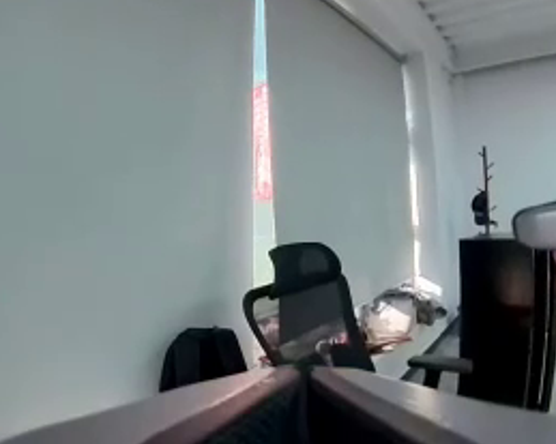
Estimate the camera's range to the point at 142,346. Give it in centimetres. ~106.3 centimetres
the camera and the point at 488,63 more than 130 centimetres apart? yes
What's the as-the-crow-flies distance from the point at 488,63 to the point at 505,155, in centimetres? ~108.8 centimetres
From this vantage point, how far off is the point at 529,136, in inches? ~113.0 inches
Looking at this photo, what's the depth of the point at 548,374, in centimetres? ~139.5 centimetres
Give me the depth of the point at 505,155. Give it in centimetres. ~305.3 centimetres
